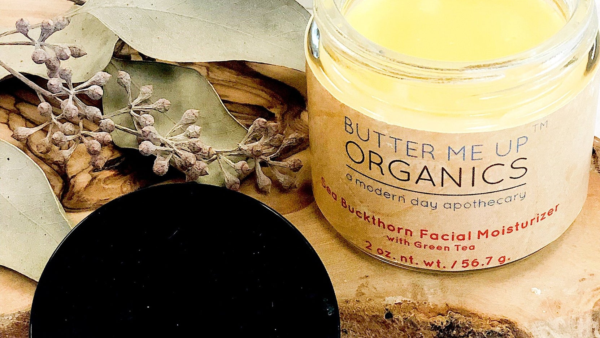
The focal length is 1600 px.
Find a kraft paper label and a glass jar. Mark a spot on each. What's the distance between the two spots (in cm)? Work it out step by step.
Kraft paper label: at (451, 183), depth: about 31.4 cm
Glass jar: at (452, 114), depth: about 30.7 cm
Offset in the image plane: about 1.3 cm
Depth offset = 31.4 - 30.7 = 0.7 cm
Total distance = sqrt(offset in the image plane^2 + depth offset^2) = sqrt(1.3^2 + 0.7^2) = 1.5 cm
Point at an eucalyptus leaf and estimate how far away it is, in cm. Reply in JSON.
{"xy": [198, 9], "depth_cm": 34.3}
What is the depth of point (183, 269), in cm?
33.0
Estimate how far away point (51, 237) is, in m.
0.34
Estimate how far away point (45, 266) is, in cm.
33.2
